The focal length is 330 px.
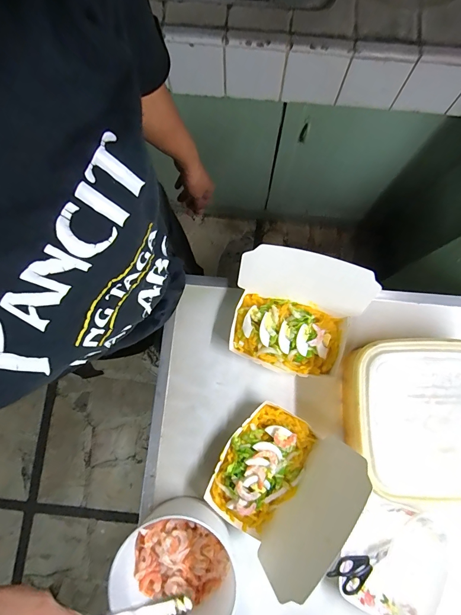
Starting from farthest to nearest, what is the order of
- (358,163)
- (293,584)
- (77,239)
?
(358,163), (293,584), (77,239)

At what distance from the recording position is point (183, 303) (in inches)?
23.06

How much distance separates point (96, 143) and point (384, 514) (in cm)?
60.6

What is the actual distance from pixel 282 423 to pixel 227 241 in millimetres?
982

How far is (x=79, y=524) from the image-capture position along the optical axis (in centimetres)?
117.8

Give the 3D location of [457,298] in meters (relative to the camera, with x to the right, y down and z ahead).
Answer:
(0.389, -0.015, 0.573)

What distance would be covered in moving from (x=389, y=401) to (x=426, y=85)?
587 mm

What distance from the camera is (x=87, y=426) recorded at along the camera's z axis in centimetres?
124.2

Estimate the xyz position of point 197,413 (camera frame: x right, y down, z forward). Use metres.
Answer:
(-0.055, 0.178, 0.560)

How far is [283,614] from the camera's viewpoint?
0.515 meters

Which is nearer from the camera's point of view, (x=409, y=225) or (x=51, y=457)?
(x=409, y=225)

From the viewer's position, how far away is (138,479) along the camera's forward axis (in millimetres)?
1198

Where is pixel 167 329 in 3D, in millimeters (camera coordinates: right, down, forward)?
(-110, 38, 580)

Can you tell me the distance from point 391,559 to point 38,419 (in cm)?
121.5

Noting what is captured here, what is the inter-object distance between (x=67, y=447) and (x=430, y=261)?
1.306 meters

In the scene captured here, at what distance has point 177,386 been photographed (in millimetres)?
570

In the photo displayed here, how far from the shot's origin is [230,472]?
50.6cm

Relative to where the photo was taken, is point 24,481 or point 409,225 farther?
point 24,481

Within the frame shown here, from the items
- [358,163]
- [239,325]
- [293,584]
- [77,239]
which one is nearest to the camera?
[77,239]

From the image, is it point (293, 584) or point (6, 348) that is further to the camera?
point (293, 584)

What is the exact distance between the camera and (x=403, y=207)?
3.445ft

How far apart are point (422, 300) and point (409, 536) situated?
372 mm

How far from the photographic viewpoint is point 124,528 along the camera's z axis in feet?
3.891
